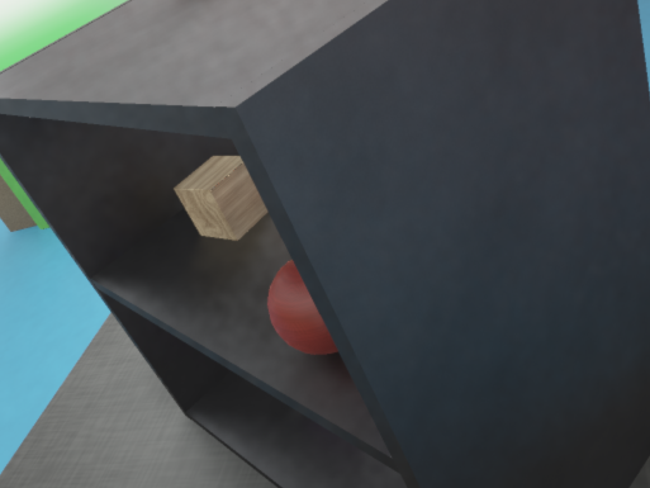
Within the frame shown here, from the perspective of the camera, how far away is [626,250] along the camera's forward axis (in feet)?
1.319

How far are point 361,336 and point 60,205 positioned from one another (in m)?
0.403

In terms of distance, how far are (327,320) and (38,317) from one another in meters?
2.681

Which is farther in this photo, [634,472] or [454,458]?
[634,472]

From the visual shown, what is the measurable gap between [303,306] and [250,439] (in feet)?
1.048

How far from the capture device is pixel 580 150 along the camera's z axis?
0.348 m

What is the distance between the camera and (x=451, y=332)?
304 mm

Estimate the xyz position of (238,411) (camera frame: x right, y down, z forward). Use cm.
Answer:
(-8.9, 17.2, 67.0)

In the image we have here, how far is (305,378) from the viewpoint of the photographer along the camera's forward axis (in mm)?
383

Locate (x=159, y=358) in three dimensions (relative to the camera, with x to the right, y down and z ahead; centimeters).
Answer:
(-17.0, 11.7, 66.6)

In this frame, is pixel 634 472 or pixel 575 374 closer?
pixel 575 374

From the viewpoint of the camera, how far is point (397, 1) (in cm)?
24.5

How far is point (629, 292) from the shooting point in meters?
0.415

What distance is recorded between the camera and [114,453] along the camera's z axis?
0.708 metres

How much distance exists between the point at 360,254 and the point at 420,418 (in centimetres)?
9.3

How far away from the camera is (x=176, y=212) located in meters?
0.650
